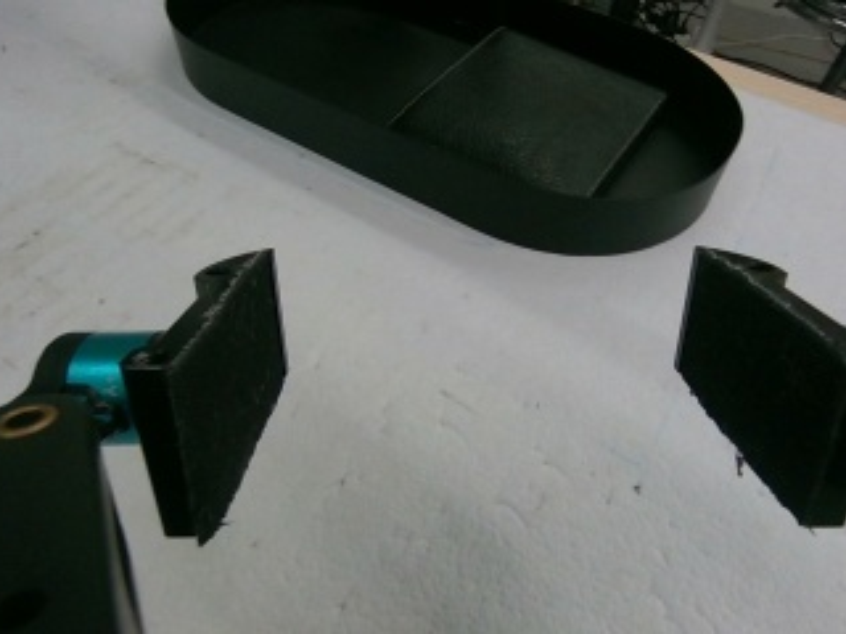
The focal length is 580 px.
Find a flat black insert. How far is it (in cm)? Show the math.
Pixel: (530, 112)
Edge pixels: (443, 75), (627, 150)
Size in pixels = sqrt((627 - 443)^2 + (150 - 75)^2) = 199 px
Real size: about 9.8 cm
Depth = focal length * real size / size in pixels = 580 * 9.8 / 199 = 28.6 cm
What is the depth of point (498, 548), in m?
0.158
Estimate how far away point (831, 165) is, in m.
0.287
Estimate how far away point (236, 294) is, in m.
0.093
